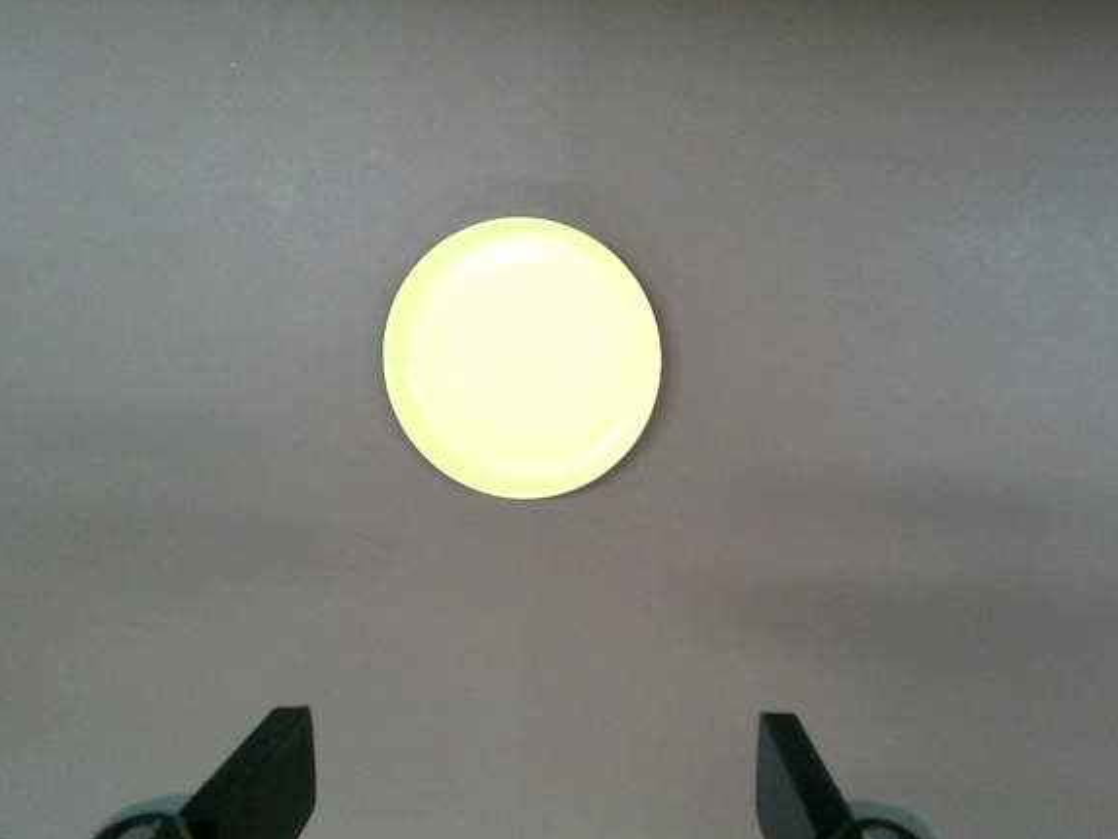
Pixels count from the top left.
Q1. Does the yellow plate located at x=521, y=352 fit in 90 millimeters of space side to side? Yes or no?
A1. no

